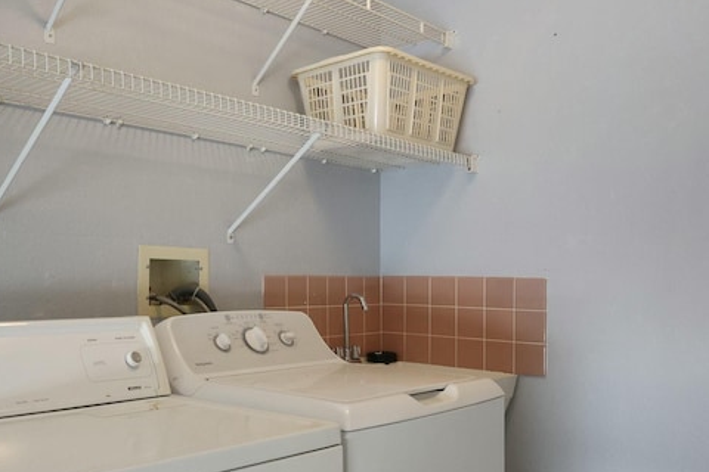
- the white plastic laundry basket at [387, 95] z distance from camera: 280 centimeters
